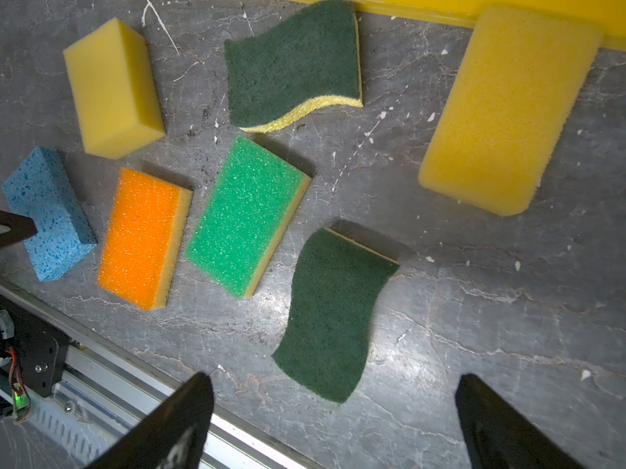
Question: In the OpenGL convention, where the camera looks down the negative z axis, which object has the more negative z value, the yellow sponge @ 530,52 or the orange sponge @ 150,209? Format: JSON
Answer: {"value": "the orange sponge"}

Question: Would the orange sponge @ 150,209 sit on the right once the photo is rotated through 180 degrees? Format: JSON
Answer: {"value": "yes"}

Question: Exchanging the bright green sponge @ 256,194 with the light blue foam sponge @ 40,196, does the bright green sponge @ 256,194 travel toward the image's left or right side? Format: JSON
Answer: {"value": "left"}

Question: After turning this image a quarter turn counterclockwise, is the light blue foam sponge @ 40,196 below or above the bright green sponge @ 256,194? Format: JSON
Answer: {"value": "below"}

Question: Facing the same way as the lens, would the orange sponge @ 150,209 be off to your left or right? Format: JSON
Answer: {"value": "left"}

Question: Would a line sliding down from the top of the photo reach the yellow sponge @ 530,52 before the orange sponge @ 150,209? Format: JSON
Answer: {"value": "yes"}

